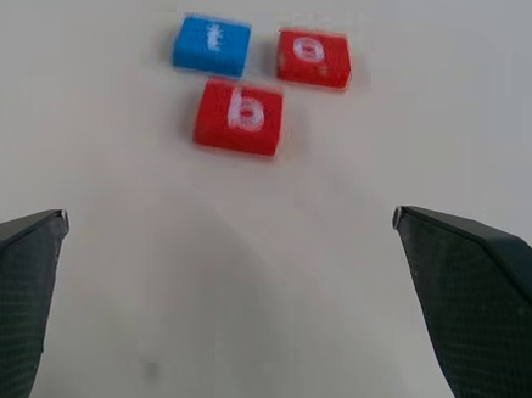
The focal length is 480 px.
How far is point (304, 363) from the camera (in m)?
0.128
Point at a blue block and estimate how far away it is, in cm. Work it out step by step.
Pixel: (208, 44)
Endpoints: (177, 39), (246, 52)
Size in pixels = √((246 − 177)² + (52 − 39)²) = 70 px
Actual size ≈ 3.1 cm
Depth = focal length × actual size / size in pixels = 480 × 3.1 / 70 = 21.3 cm
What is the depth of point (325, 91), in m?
0.209
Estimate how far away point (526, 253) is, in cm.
7.1
